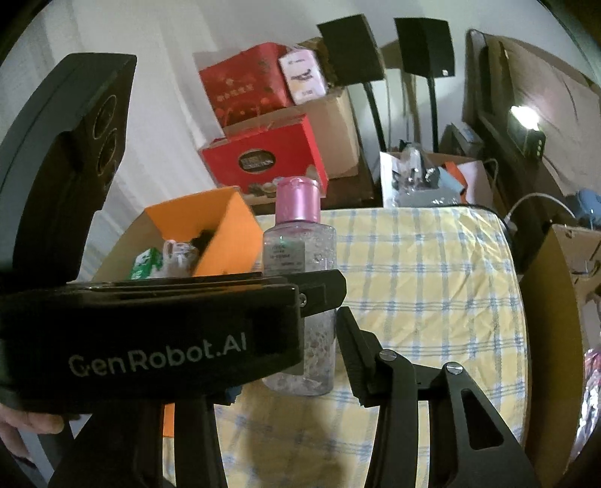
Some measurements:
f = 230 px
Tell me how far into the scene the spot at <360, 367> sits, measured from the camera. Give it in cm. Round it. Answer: About 7 cm.
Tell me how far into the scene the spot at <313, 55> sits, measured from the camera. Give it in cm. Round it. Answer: About 47 cm.
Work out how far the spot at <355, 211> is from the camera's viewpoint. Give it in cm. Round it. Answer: About 32 cm.
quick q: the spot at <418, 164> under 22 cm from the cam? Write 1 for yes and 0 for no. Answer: 0
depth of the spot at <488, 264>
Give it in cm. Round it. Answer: About 19 cm.
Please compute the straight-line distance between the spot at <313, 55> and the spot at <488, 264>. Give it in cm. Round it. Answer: About 64 cm.
